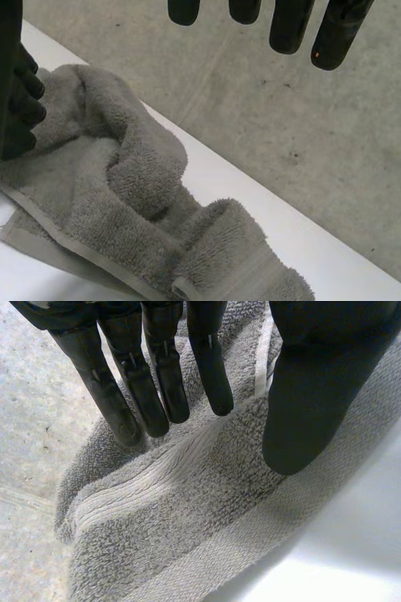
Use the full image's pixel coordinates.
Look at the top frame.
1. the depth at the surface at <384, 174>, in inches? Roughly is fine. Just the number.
24
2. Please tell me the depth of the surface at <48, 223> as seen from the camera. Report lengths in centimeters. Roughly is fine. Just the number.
28
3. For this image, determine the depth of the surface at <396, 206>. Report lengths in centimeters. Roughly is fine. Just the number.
61
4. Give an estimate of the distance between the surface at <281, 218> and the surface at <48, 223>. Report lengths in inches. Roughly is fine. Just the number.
16
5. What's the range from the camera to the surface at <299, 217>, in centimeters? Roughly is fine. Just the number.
64
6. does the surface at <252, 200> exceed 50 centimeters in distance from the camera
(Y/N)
Y
